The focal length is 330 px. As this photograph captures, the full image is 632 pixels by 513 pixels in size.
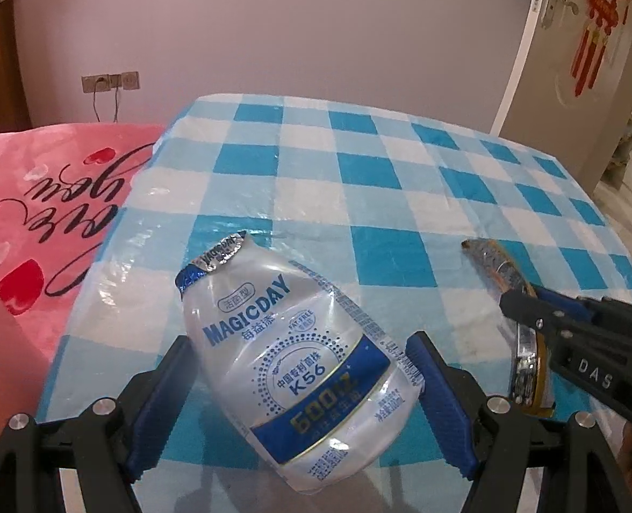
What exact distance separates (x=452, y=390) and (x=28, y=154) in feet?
2.405

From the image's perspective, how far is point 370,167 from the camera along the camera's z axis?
313mm

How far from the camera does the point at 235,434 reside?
13.6cm

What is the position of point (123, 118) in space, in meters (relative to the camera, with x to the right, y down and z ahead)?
(-0.970, -0.704, 1.366)

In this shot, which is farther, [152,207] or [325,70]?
[325,70]

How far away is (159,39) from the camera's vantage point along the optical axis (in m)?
1.097

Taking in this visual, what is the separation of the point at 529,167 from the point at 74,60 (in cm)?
186.1

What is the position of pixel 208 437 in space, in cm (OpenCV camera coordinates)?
(-5.0, 8.6, 13.3)

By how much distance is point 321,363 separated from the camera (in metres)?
0.099

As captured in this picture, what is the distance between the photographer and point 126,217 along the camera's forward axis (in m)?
0.219

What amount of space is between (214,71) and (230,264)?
1.441 m

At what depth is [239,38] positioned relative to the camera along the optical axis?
3.704 feet

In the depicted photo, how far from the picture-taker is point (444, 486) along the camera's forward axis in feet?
0.417

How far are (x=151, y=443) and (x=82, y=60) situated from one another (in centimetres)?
181.3

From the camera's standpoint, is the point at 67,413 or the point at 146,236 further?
the point at 146,236

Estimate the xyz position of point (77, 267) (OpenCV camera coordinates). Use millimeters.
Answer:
(-273, 13, 307)

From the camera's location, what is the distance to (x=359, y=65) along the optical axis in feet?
3.998

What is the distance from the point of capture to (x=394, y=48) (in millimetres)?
1150

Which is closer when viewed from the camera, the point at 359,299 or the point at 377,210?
the point at 359,299

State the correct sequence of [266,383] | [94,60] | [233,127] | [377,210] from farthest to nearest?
[94,60] → [233,127] → [377,210] → [266,383]

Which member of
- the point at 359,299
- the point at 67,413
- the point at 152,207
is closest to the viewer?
the point at 67,413

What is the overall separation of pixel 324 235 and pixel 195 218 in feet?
0.313

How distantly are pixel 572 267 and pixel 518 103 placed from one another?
3.175 feet
